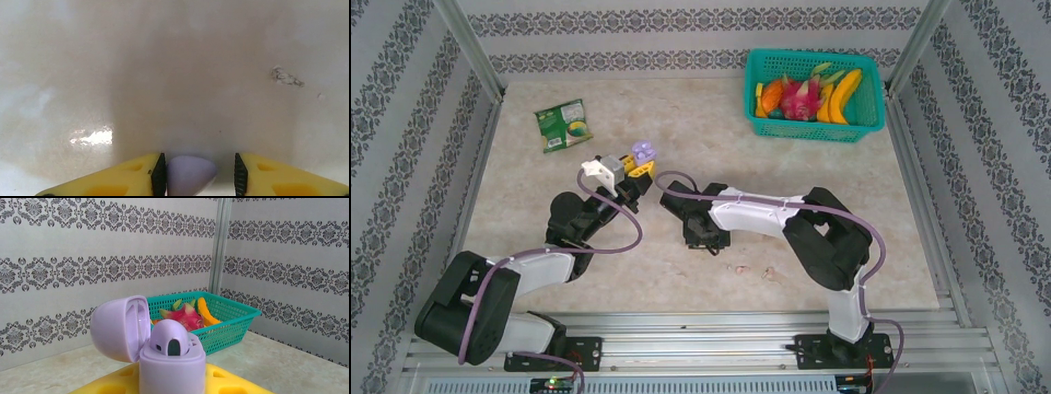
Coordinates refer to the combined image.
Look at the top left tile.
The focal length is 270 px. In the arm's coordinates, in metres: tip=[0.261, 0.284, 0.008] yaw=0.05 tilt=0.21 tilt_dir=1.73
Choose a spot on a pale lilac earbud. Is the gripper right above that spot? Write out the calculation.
Pale lilac earbud: pixel (189, 171)
Spot straight below the gripper: (201, 166)
Offset right in the image ≈ -0.004 m
Offset up in the image ≈ 0.000 m
Image right, in the arm's axes = (cos(yaw), sin(yaw)) = (cos(0.05), sin(0.05)) = (0.999, 0.050)
Image up, in the arm's axes = (-sin(yaw), cos(yaw)) = (-0.050, 0.999)
Move = offset right × image right + offset up × image up = -0.004 × (0.999, 0.050) + 0.000 × (-0.050, 0.999) = (-0.004, 0.000) m
Target = tip + move = (0.261, 0.284) + (-0.004, 0.000) = (0.257, 0.284) m
Length of the move = √((-0.004)² + 0.000²) = 0.004 m
Lined up (within 0.02 m)? 0.004 < 0.02, so yes
